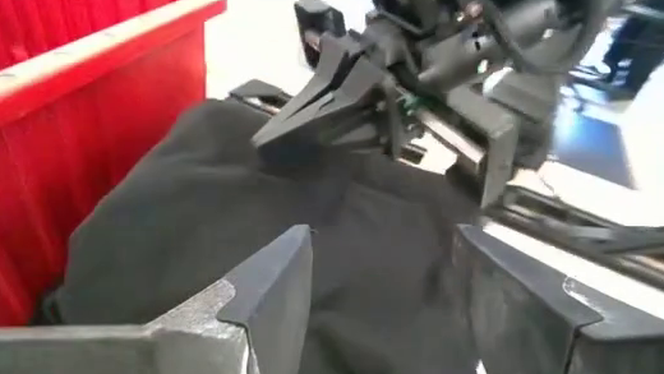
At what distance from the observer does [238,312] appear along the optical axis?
6.3 cm

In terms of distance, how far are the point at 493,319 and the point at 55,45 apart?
0.49 meters

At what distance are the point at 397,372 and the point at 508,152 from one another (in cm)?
13.3

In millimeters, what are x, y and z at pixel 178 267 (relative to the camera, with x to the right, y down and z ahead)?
(-88, 46, 240)

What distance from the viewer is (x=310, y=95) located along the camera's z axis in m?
0.24

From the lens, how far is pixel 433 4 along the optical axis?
22.4 cm

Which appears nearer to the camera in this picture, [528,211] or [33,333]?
[33,333]

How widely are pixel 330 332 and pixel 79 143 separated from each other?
184mm

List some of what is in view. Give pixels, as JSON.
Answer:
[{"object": "top black garment", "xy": [252, 209]}]

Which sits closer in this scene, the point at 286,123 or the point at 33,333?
the point at 33,333

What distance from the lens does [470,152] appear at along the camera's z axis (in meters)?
0.22

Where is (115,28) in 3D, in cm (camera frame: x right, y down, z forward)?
(-12.5, -9.2, 23.8)

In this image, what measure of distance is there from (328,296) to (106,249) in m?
0.13

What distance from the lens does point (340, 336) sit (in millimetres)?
237

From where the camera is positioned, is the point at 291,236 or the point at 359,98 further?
the point at 359,98

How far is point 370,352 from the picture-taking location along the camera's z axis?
0.23 meters

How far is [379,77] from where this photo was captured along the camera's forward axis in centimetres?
22.7

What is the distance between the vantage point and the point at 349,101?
22.6 centimetres
